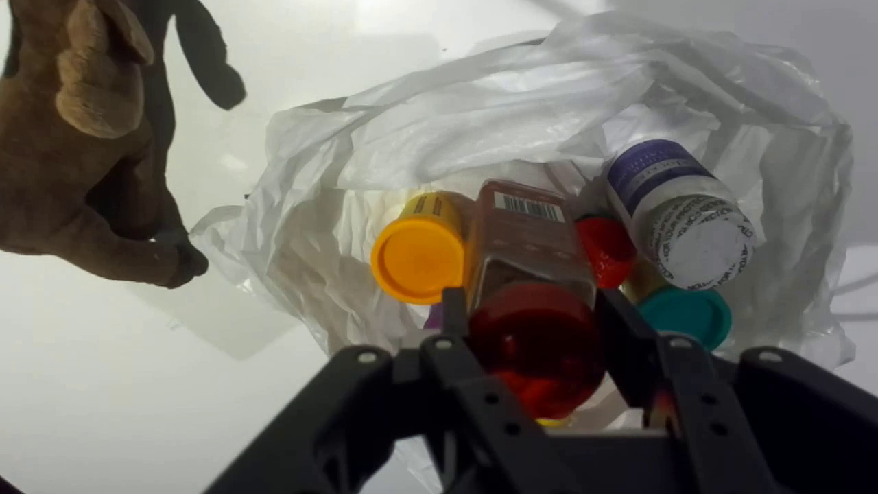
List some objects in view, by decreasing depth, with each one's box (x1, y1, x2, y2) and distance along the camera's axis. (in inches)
1. teal-lidded container: [621, 259, 733, 351]; 10.4 in
2. orange-lidded container: [371, 193, 464, 305]; 10.4 in
3. brown plush toy: [0, 0, 203, 287]; 10.2 in
4. red plastic object: [576, 217, 637, 288]; 10.1 in
5. white plastic bag: [193, 12, 853, 368]; 8.8 in
6. white pill bottle: [605, 139, 757, 290]; 8.0 in
7. red plastic object: [469, 283, 605, 419]; 6.0 in

